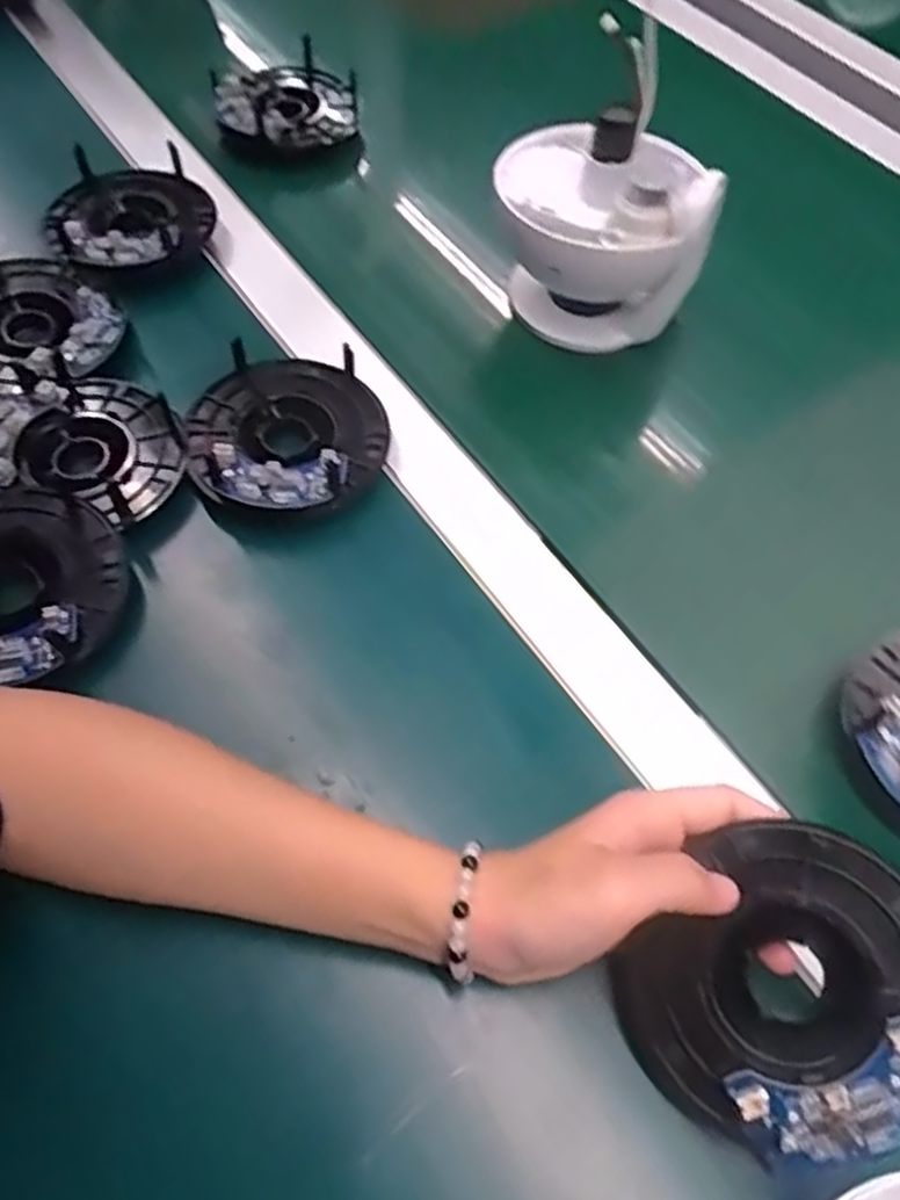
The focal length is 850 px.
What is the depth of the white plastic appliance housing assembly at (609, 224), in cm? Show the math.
Opposite edges: (493, 188), (726, 188)
True size ≈ 13.4 cm
Apparent size = 726 - 493 = 233 px
Distance from the camera = focal length · true size / apparent size = 850 · 13.4 / 233 = 48.9 cm
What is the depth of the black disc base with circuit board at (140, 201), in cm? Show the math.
Opposite edges: (43, 217), (217, 216)
True size ≈ 10.8 cm
Apparent size = √((217 - 43)² + (217 - 216)²) = 174 px
Distance from the camera = focal length · true size / apparent size = 850 · 10.8 / 174 = 52.8 cm
